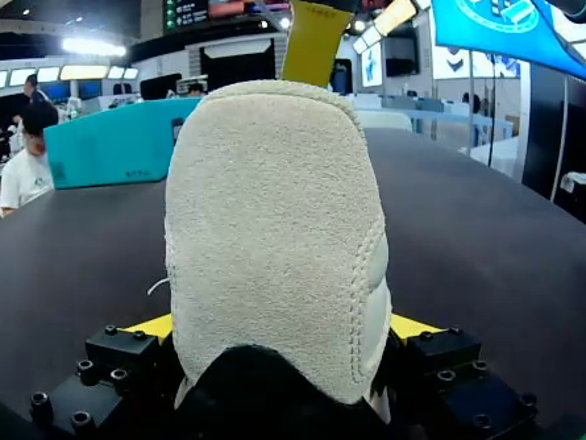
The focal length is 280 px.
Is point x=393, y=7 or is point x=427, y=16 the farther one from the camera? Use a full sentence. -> Between point x=393, y=7 and point x=427, y=16, the object deeper in the scene is point x=393, y=7.
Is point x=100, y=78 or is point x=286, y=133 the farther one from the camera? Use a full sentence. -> Between point x=100, y=78 and point x=286, y=133, the object deeper in the scene is point x=100, y=78.
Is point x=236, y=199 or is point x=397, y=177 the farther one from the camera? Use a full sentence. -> Between point x=236, y=199 and point x=397, y=177, the object deeper in the scene is point x=397, y=177.
